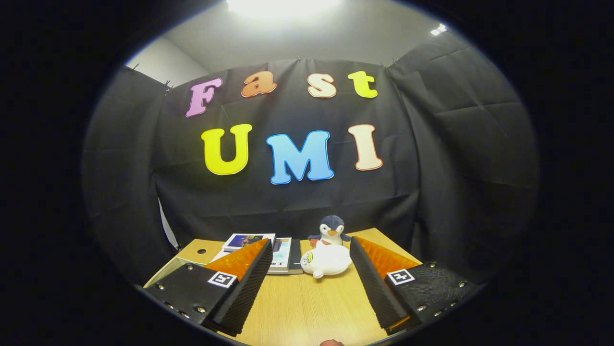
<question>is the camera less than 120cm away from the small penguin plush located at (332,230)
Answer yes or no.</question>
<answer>yes</answer>
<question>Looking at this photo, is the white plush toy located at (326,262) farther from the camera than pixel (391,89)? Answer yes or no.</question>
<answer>no</answer>
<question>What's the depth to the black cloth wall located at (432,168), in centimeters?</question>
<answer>67.8</answer>
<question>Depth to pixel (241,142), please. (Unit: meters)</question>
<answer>0.840</answer>
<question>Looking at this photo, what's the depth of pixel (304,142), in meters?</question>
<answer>0.851</answer>
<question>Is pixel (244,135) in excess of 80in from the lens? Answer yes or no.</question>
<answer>no</answer>
